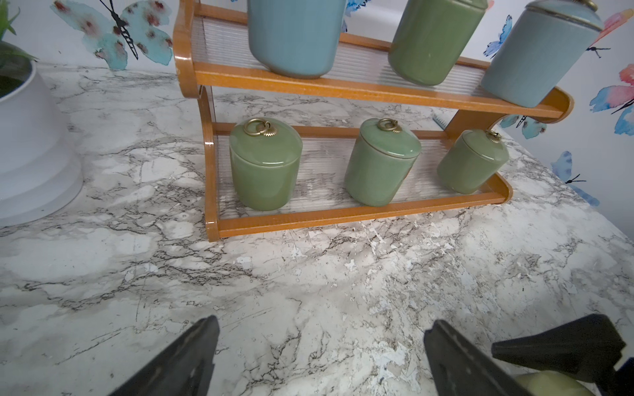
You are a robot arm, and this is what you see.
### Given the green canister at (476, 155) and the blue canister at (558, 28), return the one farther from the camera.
green canister

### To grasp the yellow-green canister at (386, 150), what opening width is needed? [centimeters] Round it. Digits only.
7

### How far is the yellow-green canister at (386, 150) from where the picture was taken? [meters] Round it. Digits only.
0.25

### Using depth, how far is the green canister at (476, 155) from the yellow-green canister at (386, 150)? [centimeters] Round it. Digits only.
17

